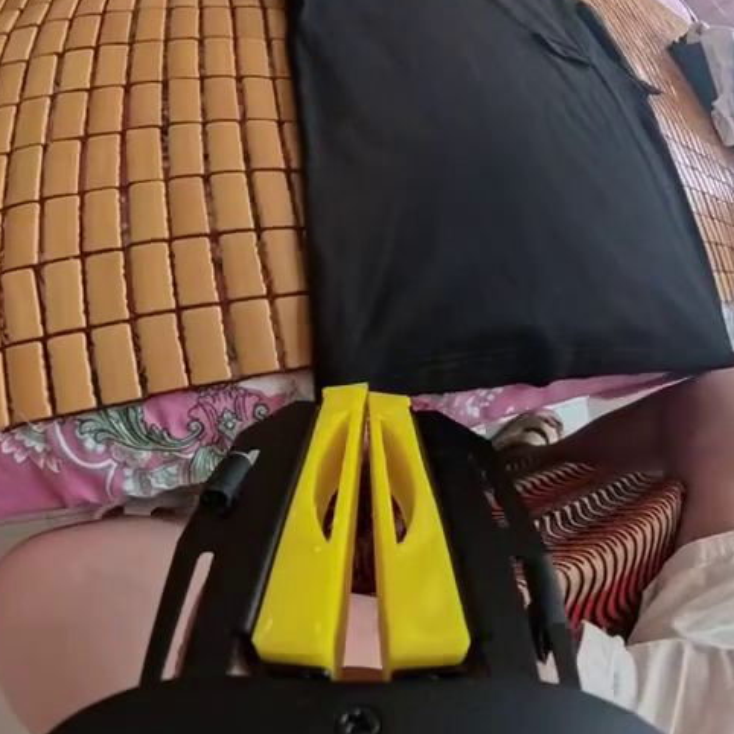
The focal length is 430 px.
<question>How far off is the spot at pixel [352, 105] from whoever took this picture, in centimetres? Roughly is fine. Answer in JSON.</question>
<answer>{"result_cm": 29}</answer>
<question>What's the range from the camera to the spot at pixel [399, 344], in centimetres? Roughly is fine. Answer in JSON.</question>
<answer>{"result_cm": 28}</answer>
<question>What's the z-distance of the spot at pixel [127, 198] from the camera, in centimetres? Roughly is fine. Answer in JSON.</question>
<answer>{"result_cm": 23}</answer>
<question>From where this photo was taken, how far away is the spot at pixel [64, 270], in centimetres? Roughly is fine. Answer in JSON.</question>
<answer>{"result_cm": 21}</answer>
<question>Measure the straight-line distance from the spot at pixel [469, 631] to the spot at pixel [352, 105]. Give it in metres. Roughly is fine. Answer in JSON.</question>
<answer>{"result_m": 0.34}</answer>
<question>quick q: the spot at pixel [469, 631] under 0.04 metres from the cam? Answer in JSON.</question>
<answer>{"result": false}</answer>
